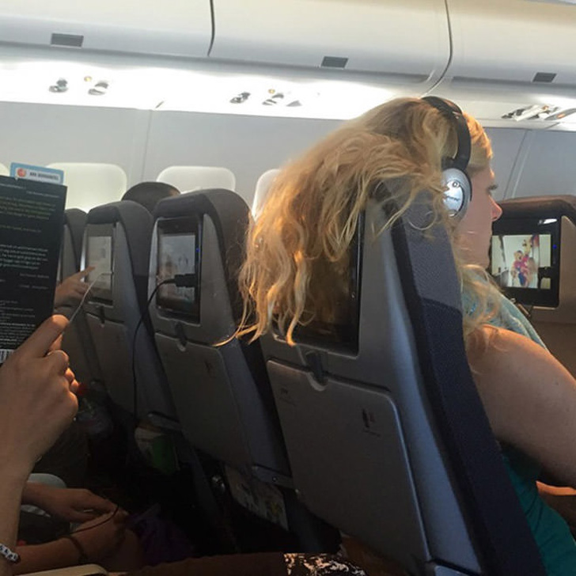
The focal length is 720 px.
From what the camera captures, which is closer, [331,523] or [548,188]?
[331,523]

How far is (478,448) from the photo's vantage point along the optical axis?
1.24 metres

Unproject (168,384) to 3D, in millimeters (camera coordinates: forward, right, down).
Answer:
(2600, -429, 349)

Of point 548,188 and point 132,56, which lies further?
point 548,188

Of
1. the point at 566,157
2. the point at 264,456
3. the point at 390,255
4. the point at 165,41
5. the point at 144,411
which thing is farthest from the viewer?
the point at 566,157

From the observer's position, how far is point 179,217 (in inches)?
85.2

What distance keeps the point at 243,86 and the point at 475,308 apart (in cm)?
298

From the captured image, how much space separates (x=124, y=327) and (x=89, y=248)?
19.6 inches

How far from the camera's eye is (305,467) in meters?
1.67

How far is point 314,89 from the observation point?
413 cm

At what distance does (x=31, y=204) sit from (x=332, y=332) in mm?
642

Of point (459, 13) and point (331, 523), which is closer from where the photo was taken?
point (331, 523)

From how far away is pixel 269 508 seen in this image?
7.39 ft

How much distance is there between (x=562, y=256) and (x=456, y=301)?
48.8 inches

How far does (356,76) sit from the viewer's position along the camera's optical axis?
3.98m

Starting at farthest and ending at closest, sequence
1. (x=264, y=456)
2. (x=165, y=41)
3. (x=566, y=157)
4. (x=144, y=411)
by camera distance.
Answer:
(x=566, y=157)
(x=165, y=41)
(x=144, y=411)
(x=264, y=456)

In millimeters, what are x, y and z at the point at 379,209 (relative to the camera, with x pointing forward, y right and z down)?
(1238, 157, -135)

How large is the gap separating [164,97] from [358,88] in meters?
1.12

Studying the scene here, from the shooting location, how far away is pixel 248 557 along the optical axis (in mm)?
1518

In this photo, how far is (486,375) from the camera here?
133cm

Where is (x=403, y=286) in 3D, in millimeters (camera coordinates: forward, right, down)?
(1208, 194, -3)

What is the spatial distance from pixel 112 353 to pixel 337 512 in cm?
160

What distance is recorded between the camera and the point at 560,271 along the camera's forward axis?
2.34 m
